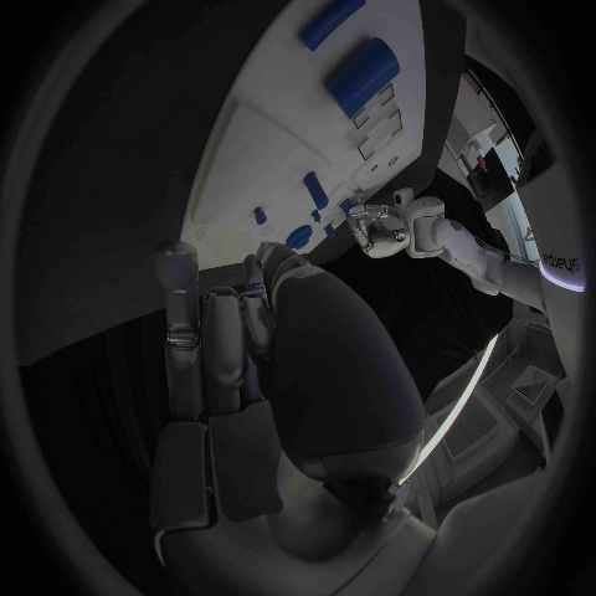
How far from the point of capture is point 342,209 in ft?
1.092

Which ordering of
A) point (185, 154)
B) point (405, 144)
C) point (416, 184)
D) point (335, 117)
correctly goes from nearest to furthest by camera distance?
point (185, 154) < point (335, 117) < point (405, 144) < point (416, 184)

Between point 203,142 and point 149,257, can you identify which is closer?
point 203,142

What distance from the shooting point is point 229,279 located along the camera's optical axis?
1.218ft

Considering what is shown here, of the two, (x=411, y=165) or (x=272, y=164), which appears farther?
(x=411, y=165)

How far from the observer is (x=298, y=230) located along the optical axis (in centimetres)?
32.9

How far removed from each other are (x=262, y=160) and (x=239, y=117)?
46 mm

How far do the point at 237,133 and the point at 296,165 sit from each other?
7.8 cm

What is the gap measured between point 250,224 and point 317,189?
93 mm

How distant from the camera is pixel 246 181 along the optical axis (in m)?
0.147

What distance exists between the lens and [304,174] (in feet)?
0.586

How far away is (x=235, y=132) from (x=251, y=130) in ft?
0.044

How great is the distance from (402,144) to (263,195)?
25.5 cm

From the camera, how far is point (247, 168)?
134 mm

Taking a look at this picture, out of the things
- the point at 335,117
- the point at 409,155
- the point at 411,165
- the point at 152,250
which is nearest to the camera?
the point at 335,117

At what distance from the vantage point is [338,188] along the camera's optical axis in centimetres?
25.8

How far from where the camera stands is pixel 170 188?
122 millimetres

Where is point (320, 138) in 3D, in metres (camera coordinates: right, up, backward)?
(0.031, 0.143, -0.154)

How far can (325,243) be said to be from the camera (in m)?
0.554

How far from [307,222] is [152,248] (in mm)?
276

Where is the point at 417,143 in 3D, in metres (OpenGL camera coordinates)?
(0.243, 0.241, -0.217)

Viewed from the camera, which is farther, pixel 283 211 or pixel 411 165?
pixel 411 165

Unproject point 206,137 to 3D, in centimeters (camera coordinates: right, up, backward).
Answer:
(-7.4, 11.0, -10.6)
